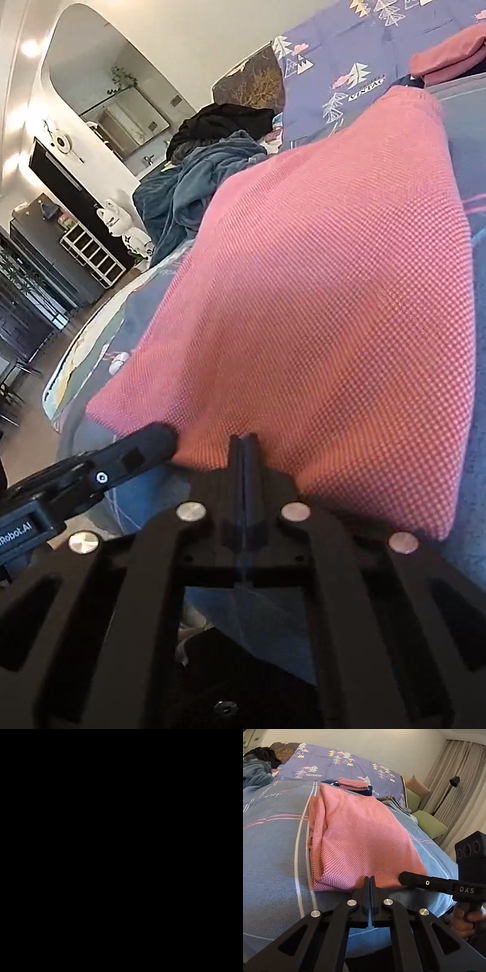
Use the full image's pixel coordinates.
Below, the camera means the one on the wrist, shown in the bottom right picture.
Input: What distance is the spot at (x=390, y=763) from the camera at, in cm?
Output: That's 131.1 centimeters.
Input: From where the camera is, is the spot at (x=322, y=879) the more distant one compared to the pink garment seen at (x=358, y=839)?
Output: no
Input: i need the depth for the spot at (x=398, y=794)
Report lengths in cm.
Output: It's 131.9 centimeters away.
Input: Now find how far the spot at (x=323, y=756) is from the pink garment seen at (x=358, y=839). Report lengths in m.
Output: About 1.395 meters.
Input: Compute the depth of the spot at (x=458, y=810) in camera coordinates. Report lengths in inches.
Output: 41.7 inches or so.
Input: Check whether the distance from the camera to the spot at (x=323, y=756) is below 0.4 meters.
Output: no
